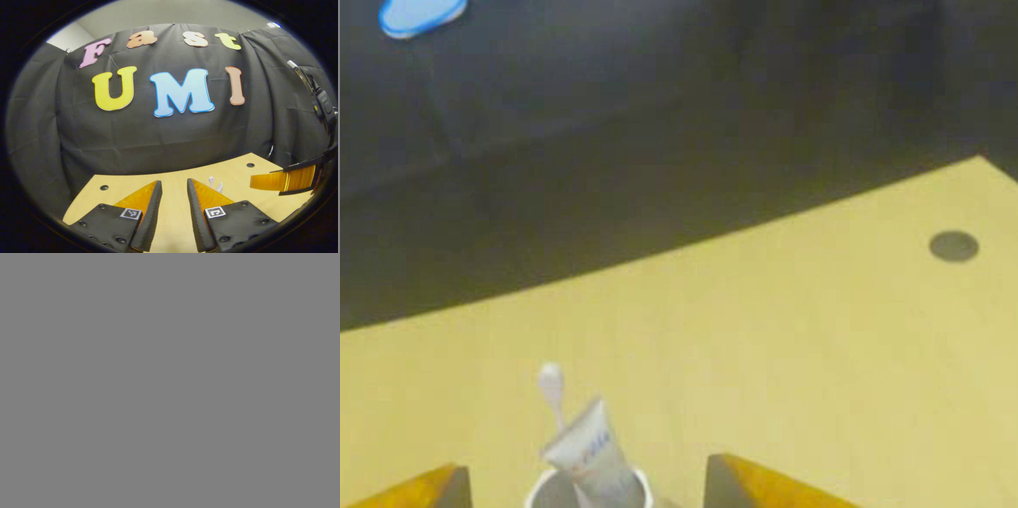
The depth of the wooden desktop at [902, 363] is 42 cm.
The spot at [835, 138] is more remote from the camera than the toothpaste tube at [590, 445] by 30 cm.
Looking through the camera, the spot at [888, 450] is about 36 cm away.
When the spot at [614, 408] and the spot at [786, 179] are compared by distance to the camera, the closer is the spot at [614, 408].
A straight line from the toothpaste tube at [590, 445] to the wooden desktop at [902, 363] would be 27 cm long.
Seen from the camera, the spot at [387, 244] lies at a depth of 56 cm.
The estimated depth of the spot at [529, 446] from the camera is 44 cm.
